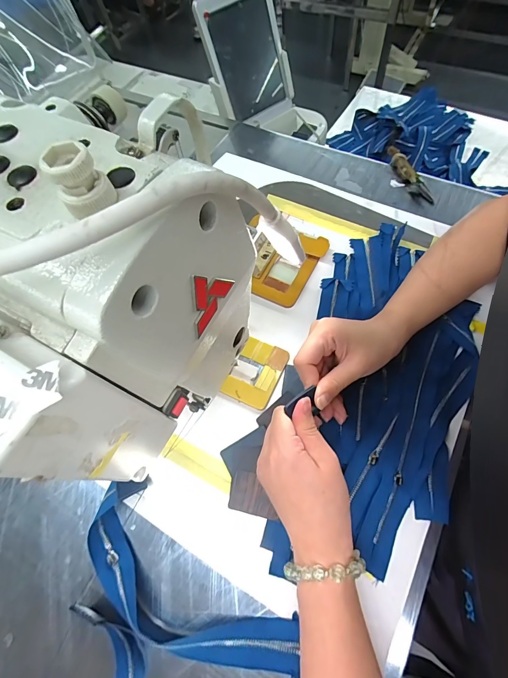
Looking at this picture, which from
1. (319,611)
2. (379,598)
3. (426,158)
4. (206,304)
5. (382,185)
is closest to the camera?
(206,304)

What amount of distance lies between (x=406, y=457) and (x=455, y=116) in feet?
3.116

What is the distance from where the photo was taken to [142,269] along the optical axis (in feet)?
0.442

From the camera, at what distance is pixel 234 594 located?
303 mm

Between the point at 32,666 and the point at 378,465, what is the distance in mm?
333

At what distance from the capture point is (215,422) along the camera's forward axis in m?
0.360

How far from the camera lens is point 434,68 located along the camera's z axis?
1888 mm

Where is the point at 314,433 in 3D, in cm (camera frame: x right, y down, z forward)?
(5.0, 7.5, 27.6)

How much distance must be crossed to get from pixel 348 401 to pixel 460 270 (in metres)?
0.179

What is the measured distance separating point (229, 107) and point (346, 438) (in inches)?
24.51

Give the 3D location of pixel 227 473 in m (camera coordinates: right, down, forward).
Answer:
(-0.025, 0.130, 0.339)

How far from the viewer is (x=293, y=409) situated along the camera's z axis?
11.04 inches

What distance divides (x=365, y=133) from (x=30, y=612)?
1115 mm

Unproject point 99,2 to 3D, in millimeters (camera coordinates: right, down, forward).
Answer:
(-621, -1365, 1321)

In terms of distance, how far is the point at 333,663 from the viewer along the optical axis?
0.762 feet

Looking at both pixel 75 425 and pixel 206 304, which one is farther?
pixel 206 304

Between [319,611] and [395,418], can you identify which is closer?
[319,611]

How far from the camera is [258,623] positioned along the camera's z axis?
0.963 feet

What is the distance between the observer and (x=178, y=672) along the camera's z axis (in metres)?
0.287

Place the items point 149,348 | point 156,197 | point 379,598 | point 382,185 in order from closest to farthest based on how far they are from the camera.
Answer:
1. point 156,197
2. point 149,348
3. point 379,598
4. point 382,185

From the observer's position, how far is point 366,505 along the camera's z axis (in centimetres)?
30.8

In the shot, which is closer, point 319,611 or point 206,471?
point 319,611

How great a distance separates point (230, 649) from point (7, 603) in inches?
8.01
